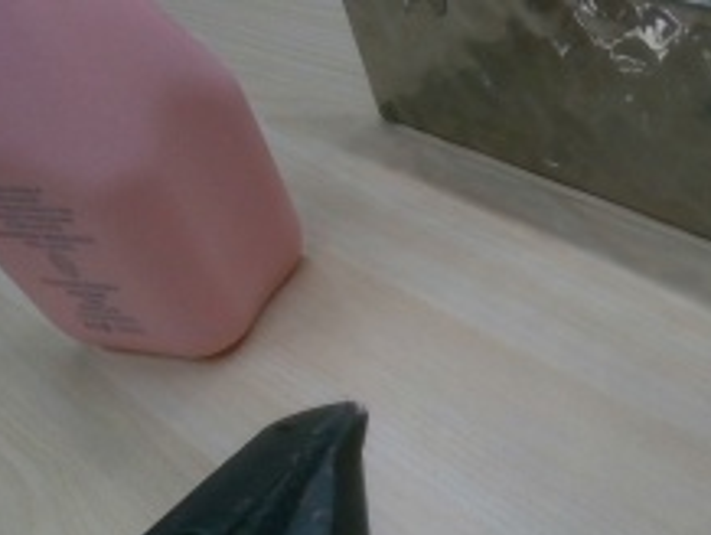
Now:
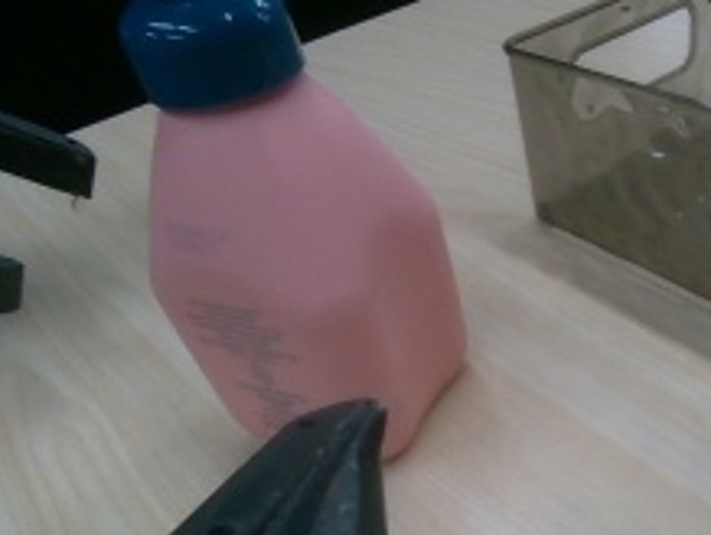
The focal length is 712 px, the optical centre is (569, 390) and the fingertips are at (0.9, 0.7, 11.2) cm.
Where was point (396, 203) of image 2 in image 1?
[181, 69]
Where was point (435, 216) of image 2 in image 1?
[237, 90]
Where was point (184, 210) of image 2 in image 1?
out of view
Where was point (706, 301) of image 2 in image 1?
[544, 180]
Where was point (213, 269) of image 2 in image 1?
out of view
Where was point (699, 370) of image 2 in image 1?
[535, 243]
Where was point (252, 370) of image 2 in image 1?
[53, 261]
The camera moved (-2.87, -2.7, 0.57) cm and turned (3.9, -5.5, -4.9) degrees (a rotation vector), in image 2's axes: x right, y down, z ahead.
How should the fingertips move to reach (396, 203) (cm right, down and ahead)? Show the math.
In image 1: (181, 69)
Lens distortion: small
With the camera's turn undone = (181, 69) rotated by (-3.9, 5.5, 4.9) degrees = (299, 111)
Shift in x = 299 - 396 = -97 px
Pixels from centre = 299 - 569 = -270 px
Depth = (focal length * move right - pixels from centre * move ahead) / shift = (712 * (-2.87) - (-270) * 0.57) / (-97) = (-2043.44 - (-153.9)) / (-97) = -1889.54 / (-97) = 19.5 cm
Right of the camera = (x - centre x) * depth / focal length = (396 - 569) * 19.5 / 712 = -4.7 cm
Down from the camera = (y - centre y) * depth / focal length = (203 - 390) * 19.5 / 712 = -5.1 cm
From the fingertips = (right, down, depth) - fingertips = (-4.7, -5.1, 19.5) - (0.9, 0.7, 11.2) = (-5.6, -5.8, 8.3) cm
Is that point where the fingertips would close? no
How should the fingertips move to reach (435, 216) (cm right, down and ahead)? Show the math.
In image 1: (237, 90)
Lens distortion: small
With the camera's turn undone = (237, 90) rotated by (-3.9, 5.5, 4.9) degrees = (347, 133)
Shift in x = 347 - 435 = -88 px
Pixels from centre = 347 - 569 = -222 px
Depth = (focal length * move right - pixels from centre * move ahead) / shift = (712 * (-2.87) - (-222) * 0.57) / (-88) = (-2043.44 - (-126.54)) / (-88) = -1916.9 / (-88) = 21.8 cm
Right of the camera = (x - centre x) * depth / focal length = (435 - 569) * 21.8 / 712 = -4.1 cm
Down from the camera = (y - centre y) * depth / focal length = (216 - 390) * 21.8 / 712 = -5.3 cm
From the fingertips = (right, down, depth) - fingertips = (-4.1, -5.3, 21.8) - (0.9, 0.7, 11.2) = (-5.0, -6.0, 10.6) cm
Is that point where the fingertips would close? no
